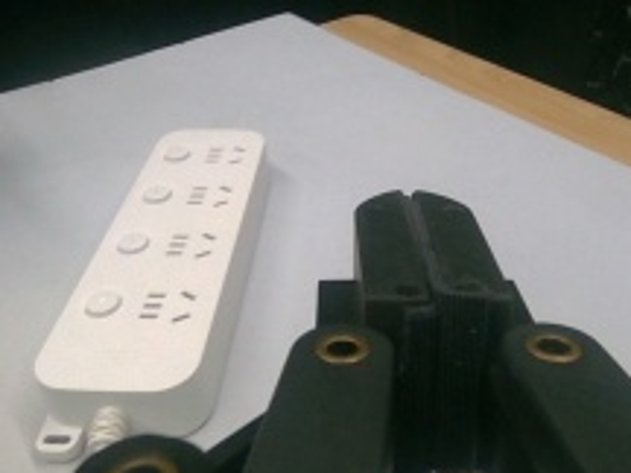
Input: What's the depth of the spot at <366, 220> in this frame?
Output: Somewhere near 104 millimetres.
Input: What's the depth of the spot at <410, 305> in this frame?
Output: Somewhere near 78 millimetres.
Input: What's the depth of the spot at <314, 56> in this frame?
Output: Somewhere near 586 millimetres.
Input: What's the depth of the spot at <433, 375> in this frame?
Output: Somewhere near 79 millimetres.
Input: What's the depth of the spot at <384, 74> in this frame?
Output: Somewhere near 551 millimetres.
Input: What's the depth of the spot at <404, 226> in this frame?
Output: Somewhere near 99 millimetres.
